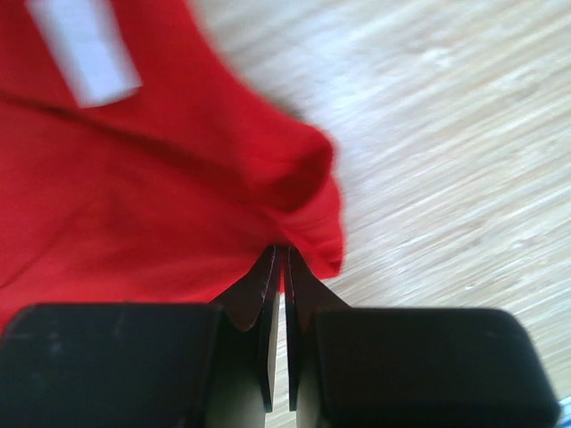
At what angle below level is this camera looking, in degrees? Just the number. 55
